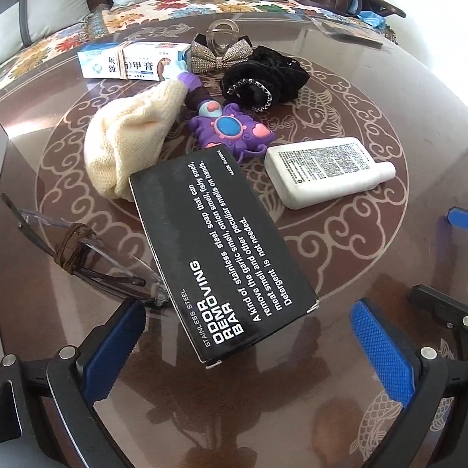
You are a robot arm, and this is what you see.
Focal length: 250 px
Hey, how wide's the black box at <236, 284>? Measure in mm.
about 57 mm

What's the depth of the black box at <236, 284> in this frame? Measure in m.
about 0.102 m

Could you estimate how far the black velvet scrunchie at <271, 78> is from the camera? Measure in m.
about 0.165 m

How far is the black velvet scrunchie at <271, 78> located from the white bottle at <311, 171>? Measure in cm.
about 8.3 cm

